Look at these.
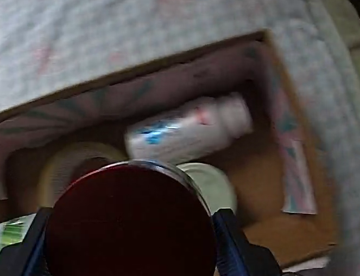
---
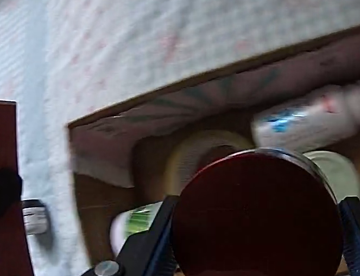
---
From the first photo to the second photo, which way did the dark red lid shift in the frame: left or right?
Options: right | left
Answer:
right
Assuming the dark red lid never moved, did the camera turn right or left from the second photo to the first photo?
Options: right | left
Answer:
right
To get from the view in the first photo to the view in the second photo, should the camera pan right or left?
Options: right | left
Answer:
left
